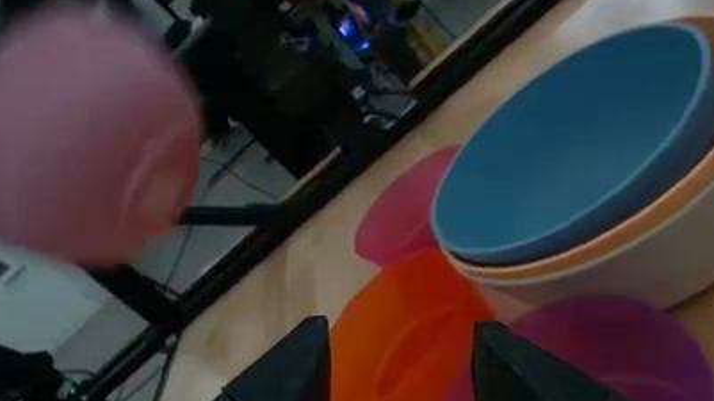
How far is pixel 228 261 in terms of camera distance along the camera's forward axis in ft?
2.692

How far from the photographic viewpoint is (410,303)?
377 millimetres

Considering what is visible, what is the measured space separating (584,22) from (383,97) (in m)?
0.268

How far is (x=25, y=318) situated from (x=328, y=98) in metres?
4.833

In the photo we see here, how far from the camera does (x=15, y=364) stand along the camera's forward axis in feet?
2.700

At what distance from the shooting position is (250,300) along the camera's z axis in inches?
27.18

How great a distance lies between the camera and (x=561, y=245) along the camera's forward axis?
0.778 ft

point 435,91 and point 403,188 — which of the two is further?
point 435,91

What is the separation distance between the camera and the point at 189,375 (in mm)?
649

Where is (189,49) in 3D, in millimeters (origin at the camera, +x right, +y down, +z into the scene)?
(-295, -265, 1025)

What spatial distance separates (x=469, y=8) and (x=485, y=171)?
3.440 m

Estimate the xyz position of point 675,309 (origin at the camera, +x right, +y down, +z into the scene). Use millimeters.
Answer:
(149, 51, 268)

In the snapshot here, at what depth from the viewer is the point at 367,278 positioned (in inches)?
20.30

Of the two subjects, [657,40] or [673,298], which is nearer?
[673,298]

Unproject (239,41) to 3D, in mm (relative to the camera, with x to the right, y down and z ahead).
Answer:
(-130, -174, 646)

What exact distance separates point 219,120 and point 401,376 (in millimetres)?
814

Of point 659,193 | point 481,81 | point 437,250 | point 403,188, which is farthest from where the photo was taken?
point 481,81

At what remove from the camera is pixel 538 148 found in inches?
13.07

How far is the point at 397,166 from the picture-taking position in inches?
26.31

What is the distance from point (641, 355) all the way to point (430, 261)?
161 millimetres

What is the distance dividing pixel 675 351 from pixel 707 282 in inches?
2.38

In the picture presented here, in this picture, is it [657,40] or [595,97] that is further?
[595,97]

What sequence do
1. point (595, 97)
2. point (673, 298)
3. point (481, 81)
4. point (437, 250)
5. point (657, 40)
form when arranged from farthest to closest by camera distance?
point (481, 81), point (437, 250), point (595, 97), point (657, 40), point (673, 298)
